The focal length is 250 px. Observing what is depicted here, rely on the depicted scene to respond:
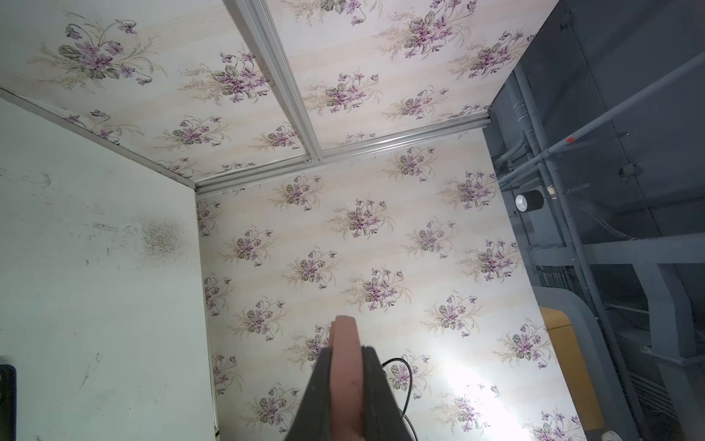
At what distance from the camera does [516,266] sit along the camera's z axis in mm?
757

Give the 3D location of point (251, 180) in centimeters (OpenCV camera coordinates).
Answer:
(-31.6, -11.5, 81.2)

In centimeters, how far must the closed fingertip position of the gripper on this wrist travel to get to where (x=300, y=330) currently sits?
72.3

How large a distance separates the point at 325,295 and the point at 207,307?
14.58 inches

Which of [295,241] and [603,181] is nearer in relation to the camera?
[295,241]

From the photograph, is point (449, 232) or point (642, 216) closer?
point (449, 232)

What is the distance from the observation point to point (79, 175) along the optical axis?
1.409ft

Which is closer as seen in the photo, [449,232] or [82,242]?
[82,242]

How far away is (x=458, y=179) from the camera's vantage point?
31.80 inches

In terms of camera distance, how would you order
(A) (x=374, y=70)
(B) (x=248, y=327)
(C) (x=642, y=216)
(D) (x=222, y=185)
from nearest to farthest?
1. (A) (x=374, y=70)
2. (B) (x=248, y=327)
3. (D) (x=222, y=185)
4. (C) (x=642, y=216)

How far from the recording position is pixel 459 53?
0.561m

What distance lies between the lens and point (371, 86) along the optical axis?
59.5 centimetres

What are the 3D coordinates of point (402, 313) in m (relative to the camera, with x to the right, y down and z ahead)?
(0.165, 0.271, 0.750)

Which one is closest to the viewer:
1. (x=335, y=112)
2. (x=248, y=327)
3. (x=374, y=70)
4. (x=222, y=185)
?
(x=374, y=70)

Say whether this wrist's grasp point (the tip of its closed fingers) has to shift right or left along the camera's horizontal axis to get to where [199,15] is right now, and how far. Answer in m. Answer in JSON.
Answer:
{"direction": "left", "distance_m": 0.224}

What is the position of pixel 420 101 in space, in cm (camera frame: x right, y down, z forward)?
(20.0, -30.2, 68.5)

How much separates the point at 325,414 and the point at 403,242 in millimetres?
745

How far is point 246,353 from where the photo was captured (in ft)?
2.443

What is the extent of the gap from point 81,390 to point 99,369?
32 mm

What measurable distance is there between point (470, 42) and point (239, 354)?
3.201ft

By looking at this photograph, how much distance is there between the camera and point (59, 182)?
0.396 meters

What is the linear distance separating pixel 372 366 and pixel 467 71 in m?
0.731

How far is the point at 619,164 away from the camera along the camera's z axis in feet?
7.590

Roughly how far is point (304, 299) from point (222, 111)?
0.526m

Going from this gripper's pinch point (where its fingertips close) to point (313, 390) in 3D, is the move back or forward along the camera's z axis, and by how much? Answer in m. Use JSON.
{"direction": "back", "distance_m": 0.025}

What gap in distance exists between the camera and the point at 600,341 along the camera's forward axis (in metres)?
1.862

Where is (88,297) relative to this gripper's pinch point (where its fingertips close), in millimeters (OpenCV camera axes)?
(-424, 71, 307)
